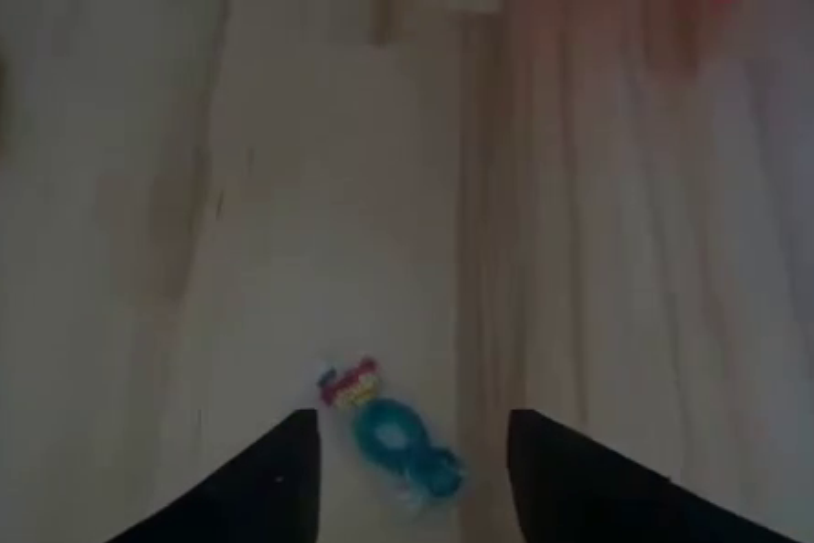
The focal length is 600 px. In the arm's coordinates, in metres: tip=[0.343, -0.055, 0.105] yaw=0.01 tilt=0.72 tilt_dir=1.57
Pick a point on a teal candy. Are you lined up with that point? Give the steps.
Teal candy: pixel (405, 450)
Where the gripper would land if lowered vertically: (389, 492)
Offset right in the image ≈ 0.005 m
Offset up in the image ≈ 0.014 m
Image right, in the arm's axes = (cos(yaw), sin(yaw)) = (cos(0.01), sin(0.01)) = (1.000, 0.010)
Image up, in the arm's axes = (-sin(yaw), cos(yaw)) = (-0.010, 1.000)
Move = offset right × image right + offset up × image up = 0.005 × (1.000, 0.010) + 0.014 × (-0.010, 1.000) = (0.005, 0.014) m
New position = tip + move = (0.343, -0.055) + (0.005, 0.014) = (0.348, -0.041) m
Distance to move = √(0.005² + 0.014²) = 0.015 m
Lined up (within 0.02 m)? 0.015 < 0.02, so yes
